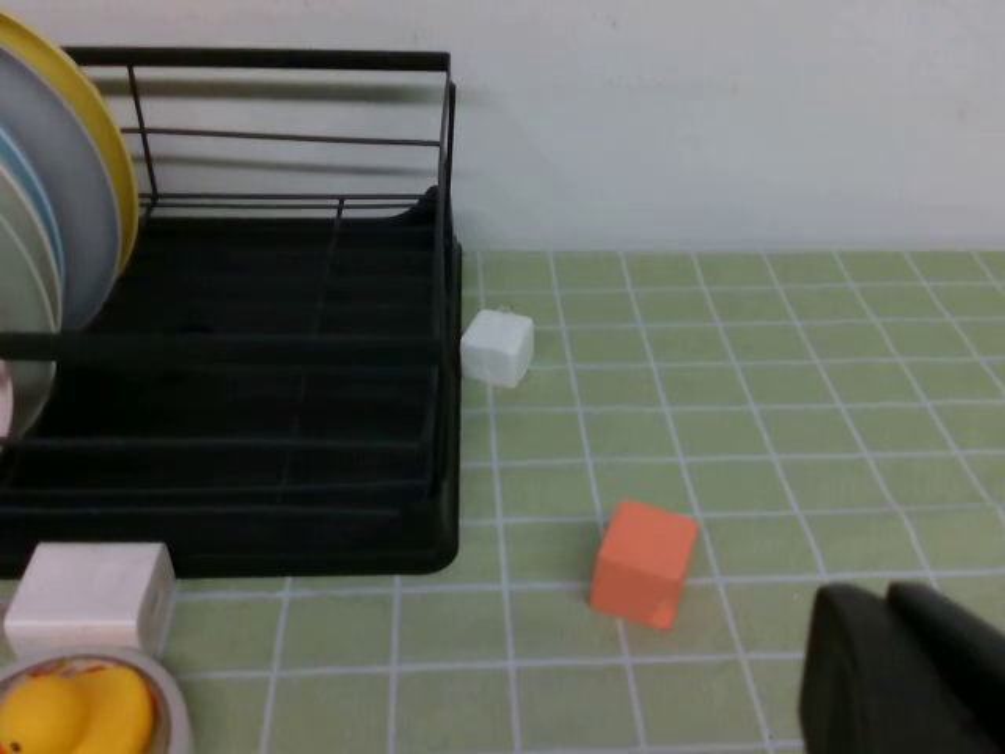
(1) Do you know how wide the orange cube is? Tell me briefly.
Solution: About 3.7 centimeters.
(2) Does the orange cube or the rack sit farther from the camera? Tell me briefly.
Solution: The rack lies farther out.
